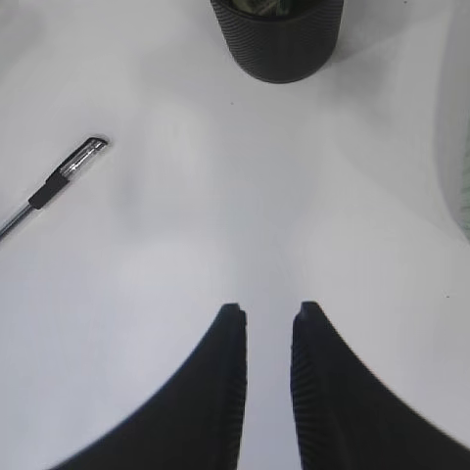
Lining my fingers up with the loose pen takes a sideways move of 14.7 centimetres left.
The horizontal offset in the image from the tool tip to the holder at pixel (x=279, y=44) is 1.1 centimetres right.
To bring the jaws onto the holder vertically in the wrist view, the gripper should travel 5.0 centimetres up.
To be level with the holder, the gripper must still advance 18.2 centimetres.
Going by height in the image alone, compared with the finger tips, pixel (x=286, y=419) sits lower.
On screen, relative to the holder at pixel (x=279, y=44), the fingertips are lower.
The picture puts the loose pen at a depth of 34.1 centimetres.
